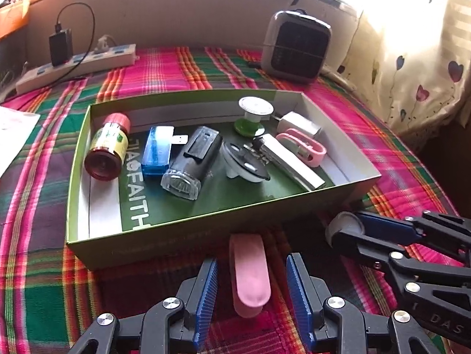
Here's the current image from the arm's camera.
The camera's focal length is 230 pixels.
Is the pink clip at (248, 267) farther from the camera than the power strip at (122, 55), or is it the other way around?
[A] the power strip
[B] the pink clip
A
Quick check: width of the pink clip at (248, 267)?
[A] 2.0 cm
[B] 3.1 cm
A
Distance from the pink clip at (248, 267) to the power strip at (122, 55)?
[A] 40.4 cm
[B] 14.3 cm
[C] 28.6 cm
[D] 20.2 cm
A
